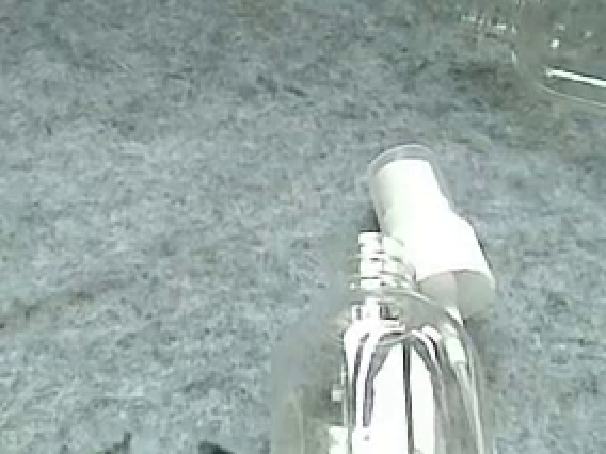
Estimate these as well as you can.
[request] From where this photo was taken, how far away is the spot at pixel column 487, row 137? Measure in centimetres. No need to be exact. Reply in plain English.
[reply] Seen from the camera, the spot at pixel column 487, row 137 lies at a depth of 30 cm.
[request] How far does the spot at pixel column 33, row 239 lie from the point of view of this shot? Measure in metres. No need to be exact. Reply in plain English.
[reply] Looking through the camera, the spot at pixel column 33, row 239 is about 0.24 m away.
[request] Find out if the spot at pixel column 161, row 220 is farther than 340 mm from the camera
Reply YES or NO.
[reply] NO
